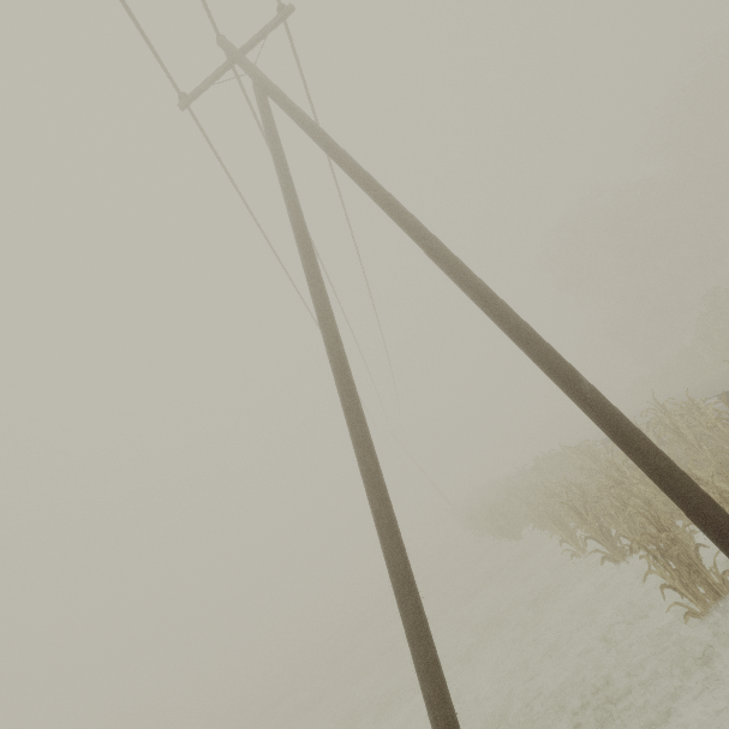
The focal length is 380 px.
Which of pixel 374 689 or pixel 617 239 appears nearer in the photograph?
pixel 374 689

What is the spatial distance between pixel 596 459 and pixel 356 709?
11.8 meters

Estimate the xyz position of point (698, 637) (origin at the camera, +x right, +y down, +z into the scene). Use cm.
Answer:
(502, 409, 581)

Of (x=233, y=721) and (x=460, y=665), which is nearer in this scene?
(x=460, y=665)

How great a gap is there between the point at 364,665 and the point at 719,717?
16.8 meters

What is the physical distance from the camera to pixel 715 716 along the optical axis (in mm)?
4592

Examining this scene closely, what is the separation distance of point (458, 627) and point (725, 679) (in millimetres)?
10249

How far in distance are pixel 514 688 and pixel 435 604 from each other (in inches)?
479

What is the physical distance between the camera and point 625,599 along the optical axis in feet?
26.2

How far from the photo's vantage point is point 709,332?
22.3m

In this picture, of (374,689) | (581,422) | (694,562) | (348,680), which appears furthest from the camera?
(581,422)

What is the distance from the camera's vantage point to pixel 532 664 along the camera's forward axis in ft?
26.9

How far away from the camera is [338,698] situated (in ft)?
52.2

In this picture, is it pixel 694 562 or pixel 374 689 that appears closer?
pixel 694 562

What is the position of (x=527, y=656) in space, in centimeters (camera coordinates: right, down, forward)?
(366, 652, 865)

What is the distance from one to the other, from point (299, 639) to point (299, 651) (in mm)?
15659

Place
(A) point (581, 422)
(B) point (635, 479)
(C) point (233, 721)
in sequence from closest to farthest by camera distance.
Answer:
(B) point (635, 479) → (C) point (233, 721) → (A) point (581, 422)

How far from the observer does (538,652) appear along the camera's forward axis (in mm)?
8469

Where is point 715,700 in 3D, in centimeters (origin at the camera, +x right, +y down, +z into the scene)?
(431, 413, 476)

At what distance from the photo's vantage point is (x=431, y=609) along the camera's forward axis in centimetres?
1852
